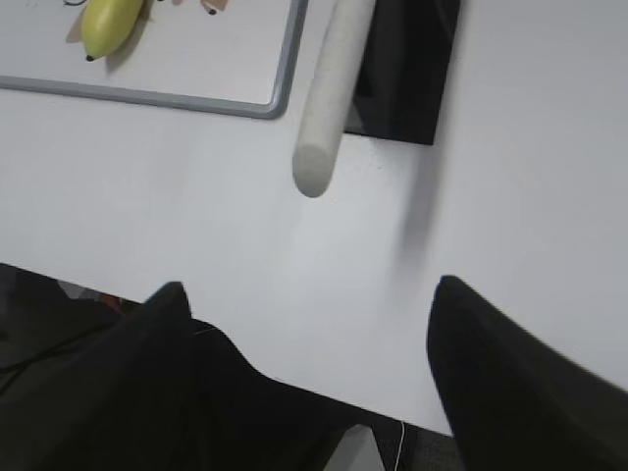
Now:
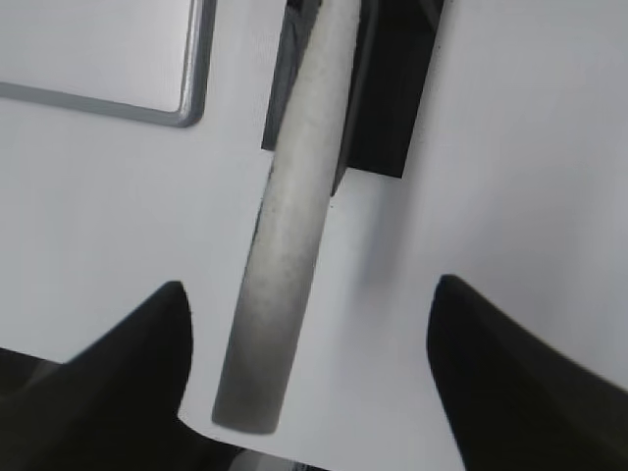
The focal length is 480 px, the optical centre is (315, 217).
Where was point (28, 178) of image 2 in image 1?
[156, 158]
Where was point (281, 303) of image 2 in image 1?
[340, 74]
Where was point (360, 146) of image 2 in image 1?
[400, 123]
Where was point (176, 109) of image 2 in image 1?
[267, 103]
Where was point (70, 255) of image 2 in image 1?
[174, 215]
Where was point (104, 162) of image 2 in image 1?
[212, 145]
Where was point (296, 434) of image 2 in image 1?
[343, 377]
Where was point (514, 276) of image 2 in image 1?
[532, 221]
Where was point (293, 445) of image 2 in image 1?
[340, 390]
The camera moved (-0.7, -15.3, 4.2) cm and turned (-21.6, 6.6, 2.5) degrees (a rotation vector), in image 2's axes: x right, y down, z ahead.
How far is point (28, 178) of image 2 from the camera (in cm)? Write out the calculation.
Match in image 1: (156, 158)
Lens distortion: small
Without the rotation = (156, 158) rotated by (21.6, -6.6, -2.5) degrees = (58, -43)
Parallax in y = -43 - 178 = -221 px
Pixels from centre = -43 - 217 = -260 px
Depth = (focal length · move down - pixels from centre · move ahead) / parallax = (480 · (-15.3) - (-260) · 4.2) / (-221) = (-7344 - (-1092)) / (-221) = -6252 / (-221) = 28.3 cm
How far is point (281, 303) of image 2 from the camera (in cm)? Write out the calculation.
Match in image 1: (340, 74)
Lens distortion: small
Without the rotation = (340, 74) rotated by (21.6, -6.6, -2.5) degrees = (271, -161)
Parallax in y = -161 - 303 = -464 px
Pixels from centre = -161 - 217 = -378 px
Depth = (focal length · move down - pixels from centre · move ahead) / parallax = (480 · (-15.3) - (-378) · 4.2) / (-464) = (-7344 - (-1587.6)) / (-464) = -5756.4 / (-464) = 12.4 cm
